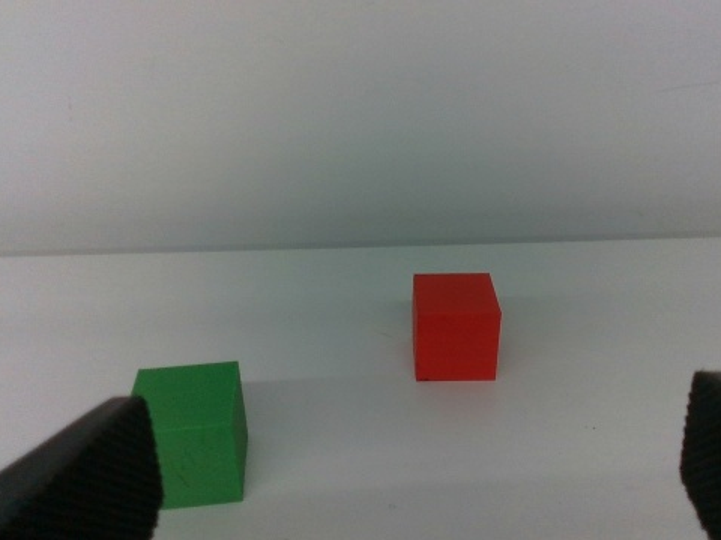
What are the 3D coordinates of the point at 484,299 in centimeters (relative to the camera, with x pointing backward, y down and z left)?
(-40.5, 1.8, -7.5)

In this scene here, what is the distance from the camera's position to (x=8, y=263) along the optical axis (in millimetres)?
567

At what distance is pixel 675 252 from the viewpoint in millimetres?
576

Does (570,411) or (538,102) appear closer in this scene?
(570,411)

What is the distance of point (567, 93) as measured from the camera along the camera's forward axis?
0.608 m

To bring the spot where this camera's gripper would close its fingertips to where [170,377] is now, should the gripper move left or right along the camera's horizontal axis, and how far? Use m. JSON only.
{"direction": "left", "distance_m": 0.107}

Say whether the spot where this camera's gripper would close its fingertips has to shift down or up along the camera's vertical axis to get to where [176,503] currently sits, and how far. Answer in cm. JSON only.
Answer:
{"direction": "down", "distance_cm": 8.0}

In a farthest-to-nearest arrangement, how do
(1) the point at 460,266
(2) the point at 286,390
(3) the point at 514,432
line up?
(1) the point at 460,266
(2) the point at 286,390
(3) the point at 514,432

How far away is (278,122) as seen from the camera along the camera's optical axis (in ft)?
1.994

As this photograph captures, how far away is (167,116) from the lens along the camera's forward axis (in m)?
0.603

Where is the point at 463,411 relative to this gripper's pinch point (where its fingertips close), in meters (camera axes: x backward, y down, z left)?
(-0.276, 0.050, -0.048)

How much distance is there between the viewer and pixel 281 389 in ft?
1.368

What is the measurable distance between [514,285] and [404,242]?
16.4 cm

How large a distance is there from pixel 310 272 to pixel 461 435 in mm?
222

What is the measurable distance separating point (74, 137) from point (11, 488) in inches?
22.67

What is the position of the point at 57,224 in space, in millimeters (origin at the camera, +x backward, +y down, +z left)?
(-641, -42, 279)

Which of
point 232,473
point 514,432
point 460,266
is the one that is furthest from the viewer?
point 460,266

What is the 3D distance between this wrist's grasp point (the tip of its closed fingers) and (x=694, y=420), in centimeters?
4.5

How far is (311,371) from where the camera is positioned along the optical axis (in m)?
0.434

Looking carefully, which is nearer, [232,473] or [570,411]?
[232,473]

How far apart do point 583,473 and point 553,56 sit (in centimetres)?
38.4

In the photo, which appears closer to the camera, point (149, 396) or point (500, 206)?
point (149, 396)

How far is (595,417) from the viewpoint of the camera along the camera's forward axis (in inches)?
15.28

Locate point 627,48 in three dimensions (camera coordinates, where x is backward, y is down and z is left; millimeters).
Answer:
(-591, -195, -234)

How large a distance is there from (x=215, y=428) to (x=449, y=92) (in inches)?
15.65

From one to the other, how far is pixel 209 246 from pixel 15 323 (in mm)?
205

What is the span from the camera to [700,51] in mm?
595
